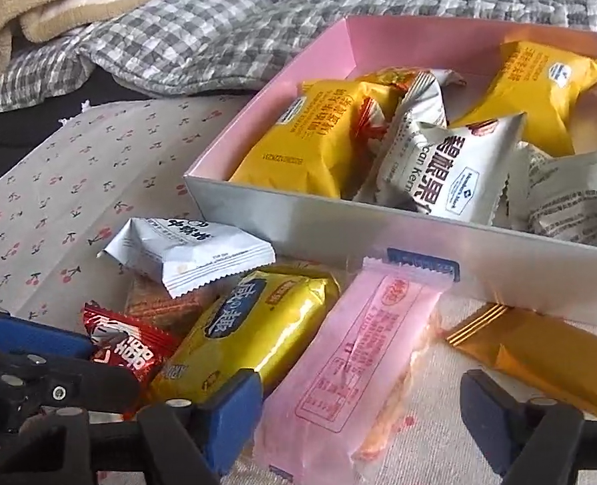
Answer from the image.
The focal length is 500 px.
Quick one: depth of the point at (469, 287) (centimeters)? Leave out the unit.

20.0

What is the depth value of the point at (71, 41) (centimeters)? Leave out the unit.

61.6

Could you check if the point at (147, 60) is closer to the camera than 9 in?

no

